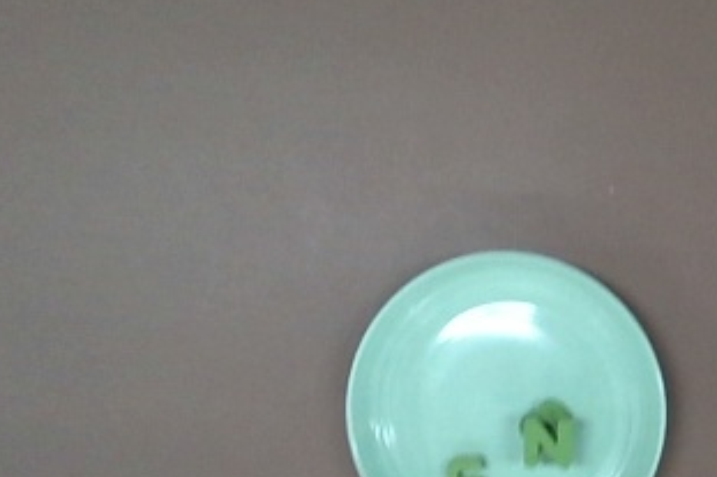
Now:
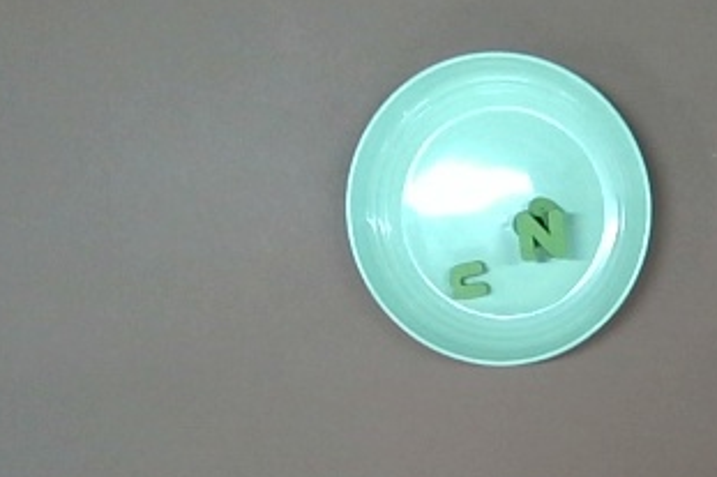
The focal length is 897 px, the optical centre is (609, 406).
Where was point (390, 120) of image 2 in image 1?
[404, 308]
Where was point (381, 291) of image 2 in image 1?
out of view
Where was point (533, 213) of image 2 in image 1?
[542, 417]
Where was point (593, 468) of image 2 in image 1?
out of view
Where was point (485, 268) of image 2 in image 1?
[484, 463]
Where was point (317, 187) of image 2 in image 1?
[318, 361]
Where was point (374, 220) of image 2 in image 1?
[374, 405]
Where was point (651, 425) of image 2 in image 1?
out of view
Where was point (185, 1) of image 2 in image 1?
[206, 158]
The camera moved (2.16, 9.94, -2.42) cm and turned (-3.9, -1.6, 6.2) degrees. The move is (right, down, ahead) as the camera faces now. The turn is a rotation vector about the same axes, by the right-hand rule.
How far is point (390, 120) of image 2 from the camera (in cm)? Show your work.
In image 1: (404, 308)
Lens distortion: small
Without the rotation = (404, 308) rotated by (3.9, 1.6, -6.2) degrees = (416, 268)
Shift in y = 268 - 120 = 148 px
Pixels from centre = 268 - 406 = -138 px
Depth = (focal length · move down - pixels from centre · move ahead) / shift = (897 · 9.94 - (-138) · (-2.42)) / 148 = (8916.18 - 333.96) / 148 = 8582.22 / 148 = 58.0 cm
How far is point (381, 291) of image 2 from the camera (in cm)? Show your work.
In image 1: out of view, so can't triangulate
Depth by eye ≈ 59.3 cm
